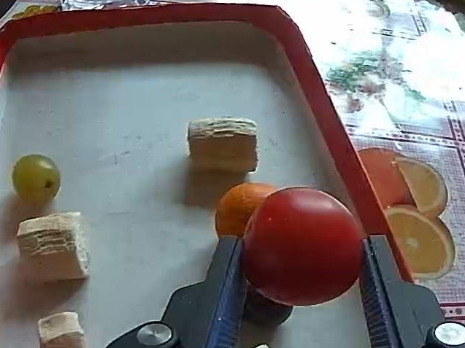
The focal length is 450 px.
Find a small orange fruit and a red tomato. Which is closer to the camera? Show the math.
Small orange fruit: at (240, 202), depth ≈ 19.4 cm
Red tomato: at (301, 241), depth ≈ 10.6 cm
Depths: 10.6 < 19.4
Closer to the camera: red tomato
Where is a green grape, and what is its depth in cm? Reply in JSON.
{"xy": [33, 176], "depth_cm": 19.2}
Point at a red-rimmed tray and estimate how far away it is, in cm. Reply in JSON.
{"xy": [102, 90], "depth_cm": 26.6}
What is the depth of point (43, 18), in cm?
26.4
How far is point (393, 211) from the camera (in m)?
0.248
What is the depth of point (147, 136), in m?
0.250
